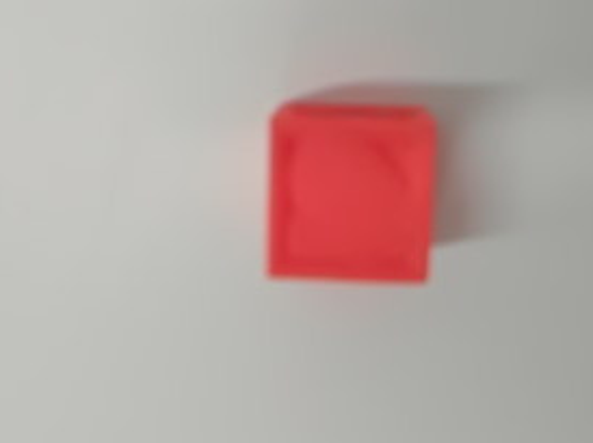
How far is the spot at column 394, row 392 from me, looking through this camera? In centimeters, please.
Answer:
42.5 centimeters
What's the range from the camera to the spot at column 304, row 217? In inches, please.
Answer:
14.2 inches
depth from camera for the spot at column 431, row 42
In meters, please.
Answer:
0.400 meters
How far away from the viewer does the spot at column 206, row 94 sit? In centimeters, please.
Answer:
40.8 centimeters
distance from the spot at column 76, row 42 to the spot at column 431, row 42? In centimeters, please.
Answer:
12.7 centimeters
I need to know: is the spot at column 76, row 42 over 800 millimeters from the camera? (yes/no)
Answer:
No
